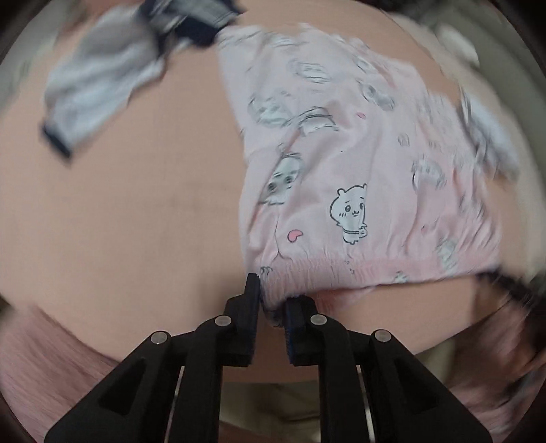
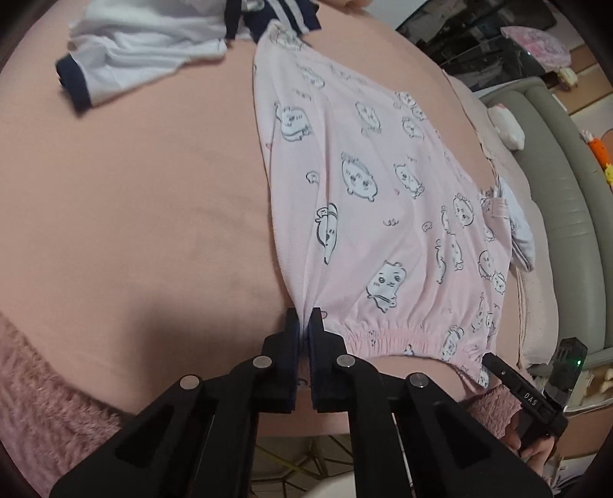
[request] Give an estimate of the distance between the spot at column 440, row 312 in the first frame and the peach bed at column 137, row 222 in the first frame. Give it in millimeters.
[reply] Roughly 271 millimetres in a straight line.
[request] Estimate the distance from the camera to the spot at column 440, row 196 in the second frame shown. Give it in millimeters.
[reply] Its depth is about 246 millimetres.
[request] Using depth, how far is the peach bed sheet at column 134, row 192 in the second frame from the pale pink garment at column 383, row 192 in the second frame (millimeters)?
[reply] Roughly 195 millimetres.
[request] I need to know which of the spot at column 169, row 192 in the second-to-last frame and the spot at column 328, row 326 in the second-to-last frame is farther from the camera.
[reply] The farther one is the spot at column 169, row 192 in the second-to-last frame.
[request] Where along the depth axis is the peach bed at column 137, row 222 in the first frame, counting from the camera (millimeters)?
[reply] About 130 millimetres.
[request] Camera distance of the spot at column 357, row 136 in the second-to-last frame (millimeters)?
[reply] Roughly 151 millimetres.
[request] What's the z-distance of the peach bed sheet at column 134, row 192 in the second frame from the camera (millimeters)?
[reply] 119 millimetres, roughly.
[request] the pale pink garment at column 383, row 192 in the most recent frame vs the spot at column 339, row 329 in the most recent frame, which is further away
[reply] I'd go with the pale pink garment at column 383, row 192 in the most recent frame.
